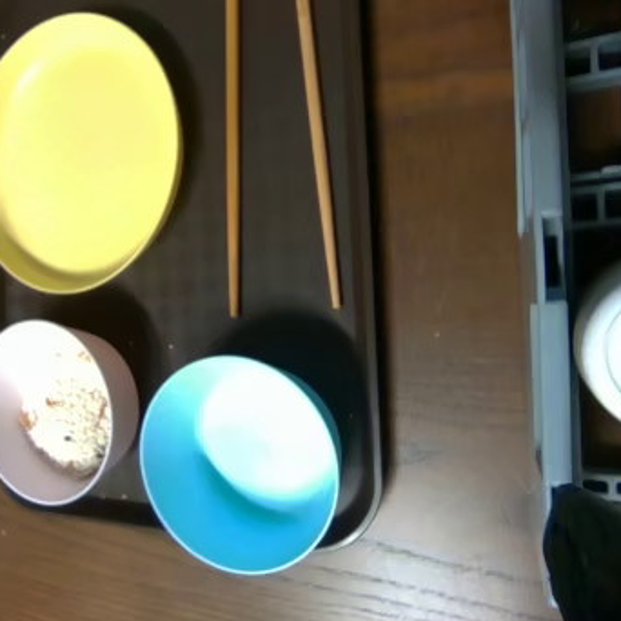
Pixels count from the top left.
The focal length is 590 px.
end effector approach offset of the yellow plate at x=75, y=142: 350 millimetres
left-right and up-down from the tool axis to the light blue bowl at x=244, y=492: 2 millimetres to the left; 176 millimetres down
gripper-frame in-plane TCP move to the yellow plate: 120 millimetres to the left; 17 millimetres up
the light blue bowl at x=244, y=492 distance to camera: 366 millimetres
